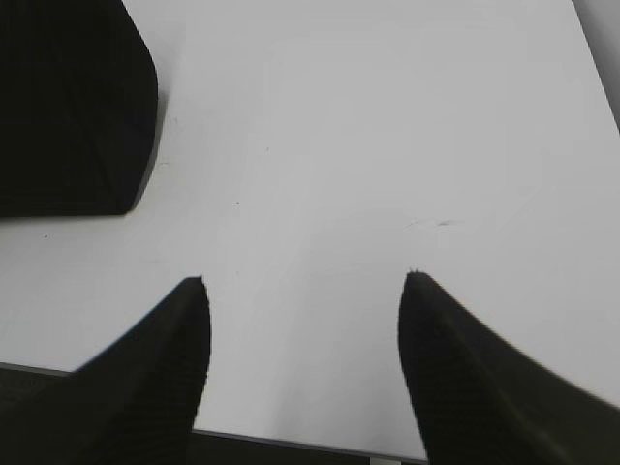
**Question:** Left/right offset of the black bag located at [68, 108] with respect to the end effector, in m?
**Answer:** Left by 0.16 meters

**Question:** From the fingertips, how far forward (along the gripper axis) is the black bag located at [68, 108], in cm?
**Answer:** About 23 centimeters

